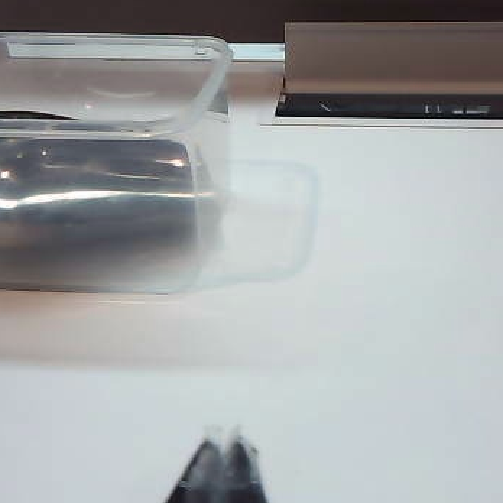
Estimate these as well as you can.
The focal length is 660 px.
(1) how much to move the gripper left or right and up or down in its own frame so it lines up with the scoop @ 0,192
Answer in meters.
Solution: Left by 0.137 m, then down by 0.053 m
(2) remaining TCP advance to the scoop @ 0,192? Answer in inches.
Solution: 9.3 in
